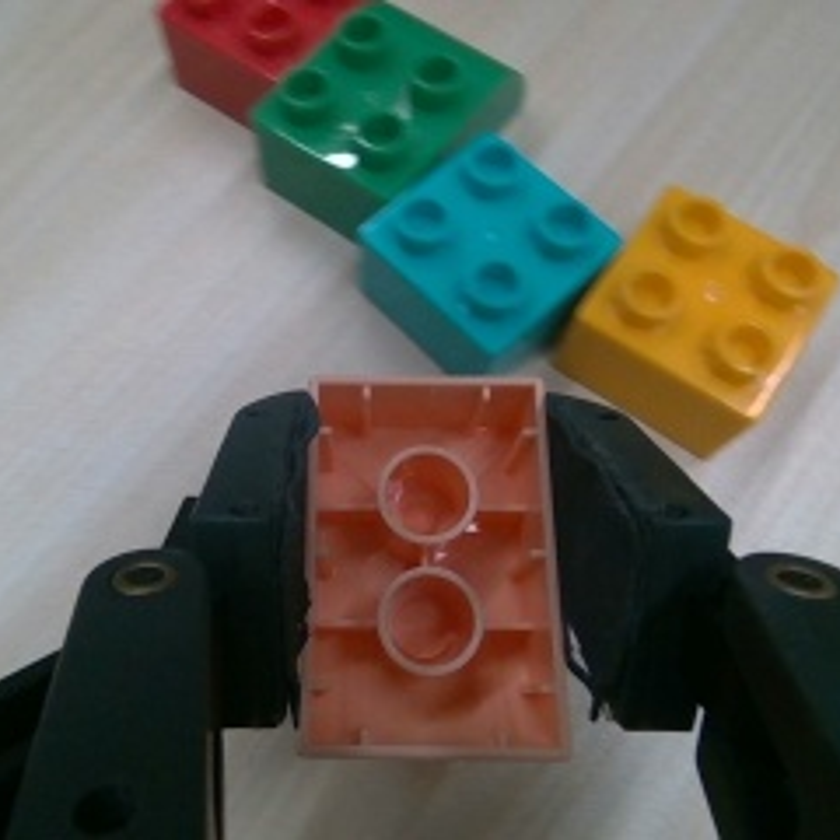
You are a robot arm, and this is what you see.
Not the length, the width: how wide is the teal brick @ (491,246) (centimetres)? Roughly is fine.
4 centimetres
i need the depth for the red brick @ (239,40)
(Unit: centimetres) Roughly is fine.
14 centimetres
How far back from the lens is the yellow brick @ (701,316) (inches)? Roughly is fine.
5 inches
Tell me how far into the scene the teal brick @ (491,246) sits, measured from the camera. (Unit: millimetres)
124 millimetres
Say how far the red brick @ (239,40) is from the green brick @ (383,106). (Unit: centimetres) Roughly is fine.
3 centimetres
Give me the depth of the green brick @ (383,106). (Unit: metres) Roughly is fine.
0.13 metres
